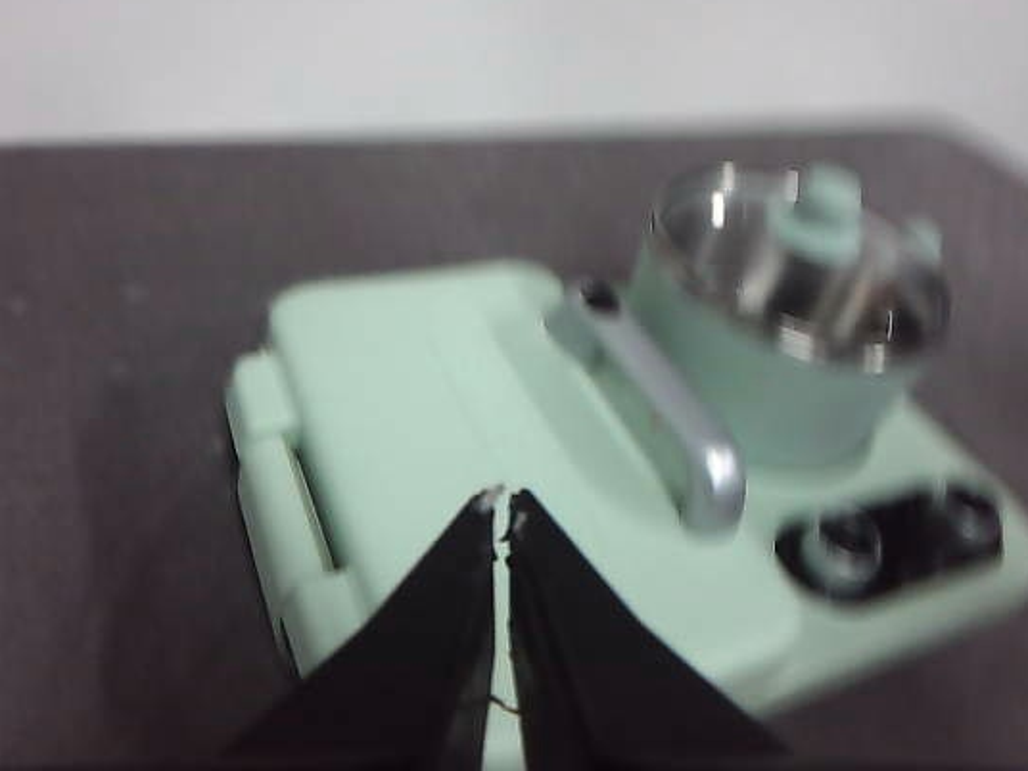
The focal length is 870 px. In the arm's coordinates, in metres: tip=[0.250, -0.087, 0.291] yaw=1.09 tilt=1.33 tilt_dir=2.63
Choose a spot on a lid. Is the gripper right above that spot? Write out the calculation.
Lid: pixel (779, 248)
Where the gripper would land: below the picture
Offset right in the picture ~ 0.155 m
Offset up in the picture ~ 0.297 m
Picture right, in the arm's axes = (cos(yaw), sin(yaw)) = (cos(1.09), sin(1.09)) = (0.462, 0.887)
Picture up, in the arm's axes = (-sin(yaw), cos(yaw)) = (-0.887, 0.462)
Move = offset right * picture right + offset up * picture up = 0.155 * (0.462, 0.887) + 0.297 * (-0.887, 0.462) = (-0.192, 0.275) m
Target = tip + move = (0.250, -0.087) + (-0.192, 0.275) = (0.058, 0.188) m
Distance to move = sqrt((-0.192)**2 + 0.275**2) = 0.335 m
Lined up (within 0.02 m)? 0.335 >= 0.02, so no
